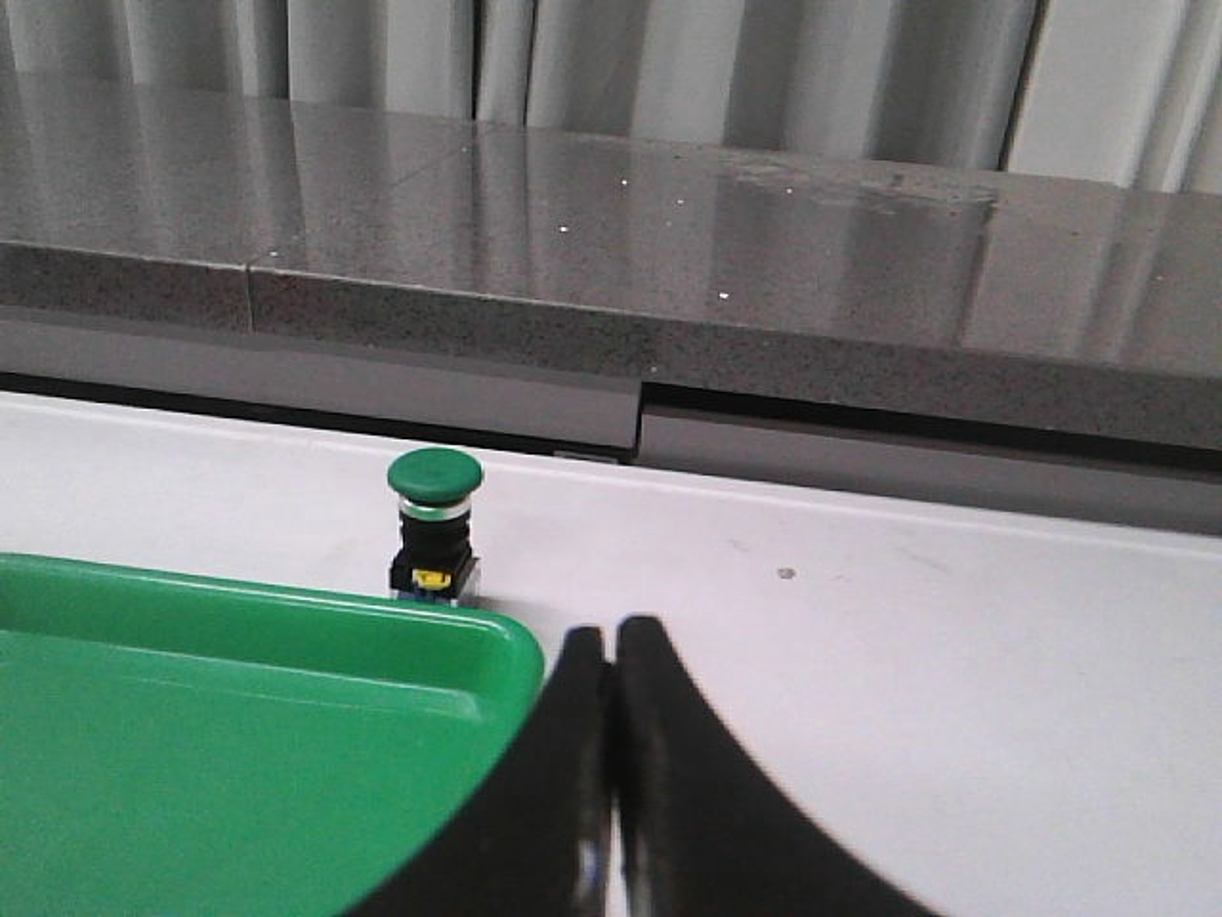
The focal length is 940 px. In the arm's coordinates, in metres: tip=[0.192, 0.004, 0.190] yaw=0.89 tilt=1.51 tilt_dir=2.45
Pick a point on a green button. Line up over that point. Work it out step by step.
Green button: at (434, 476)
Going straight down, the gripper lands: below the picture
Offset right in the picture ~ -0.065 m
Offset up in the picture ~ 0.244 m
Picture right, in the arm's axes = (cos(yaw), sin(yaw)) = (cos(0.89), sin(0.89)) = (0.629, 0.777)
Picture up, in the arm's axes = (-sin(yaw), cos(yaw)) = (-0.777, 0.629)
Move = offset right * picture right + offset up * picture up = -0.065 * (0.629, 0.777) + 0.244 * (-0.777, 0.629) = (-0.230, 0.103) m
Target = tip + move = (0.192, 0.004) + (-0.230, 0.103) = (-0.038, 0.107) m
Distance to move = sqrt((-0.230)**2 + 0.103**2) = 0.252 m
Lined up to begin with (within 0.02 m)? 0.252 >= 0.02, so no
